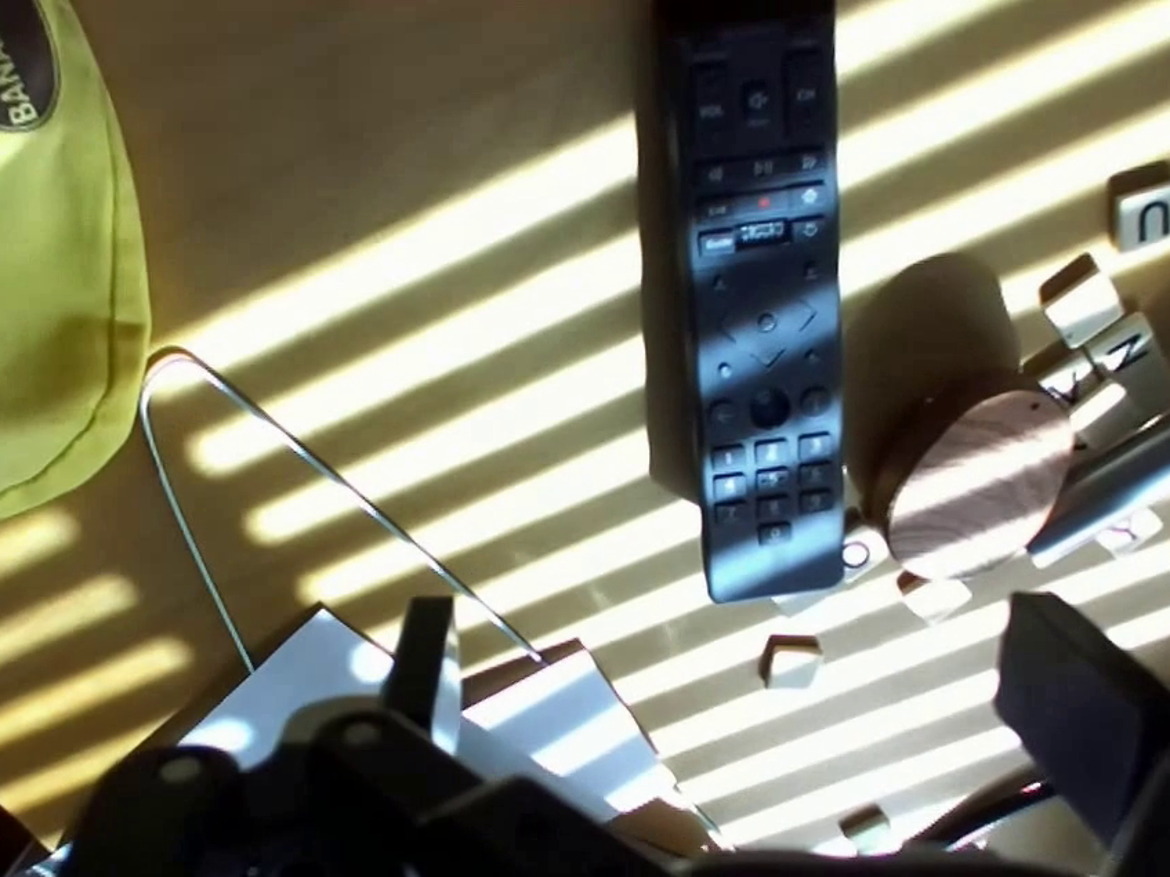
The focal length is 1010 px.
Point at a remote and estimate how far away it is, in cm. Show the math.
Location: (749, 84)
Edges: (684, 303), (839, 295)
Apparent span = √((839 − 684)² + (303 − 295)²) = 155 px
Actual span ≈ 4.4 cm
Depth = focal length × actual span / apparent span = 1010 × 4.4 / 155 = 28.7 cm
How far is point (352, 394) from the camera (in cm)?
31.8
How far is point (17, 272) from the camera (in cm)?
26.6
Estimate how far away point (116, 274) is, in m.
0.28
